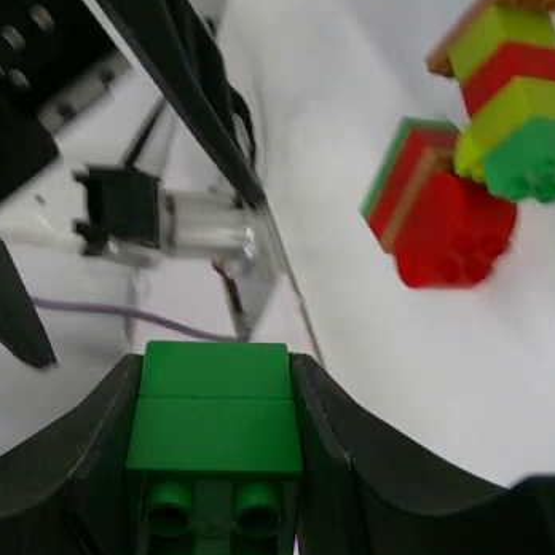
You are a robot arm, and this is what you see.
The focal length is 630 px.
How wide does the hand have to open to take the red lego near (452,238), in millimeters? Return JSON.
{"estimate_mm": 47}
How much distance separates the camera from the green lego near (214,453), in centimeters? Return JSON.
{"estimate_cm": 11.2}
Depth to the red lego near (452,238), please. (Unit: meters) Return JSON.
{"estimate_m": 0.291}
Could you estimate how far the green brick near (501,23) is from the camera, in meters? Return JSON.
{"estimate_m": 0.263}
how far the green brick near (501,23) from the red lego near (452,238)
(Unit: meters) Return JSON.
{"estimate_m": 0.094}
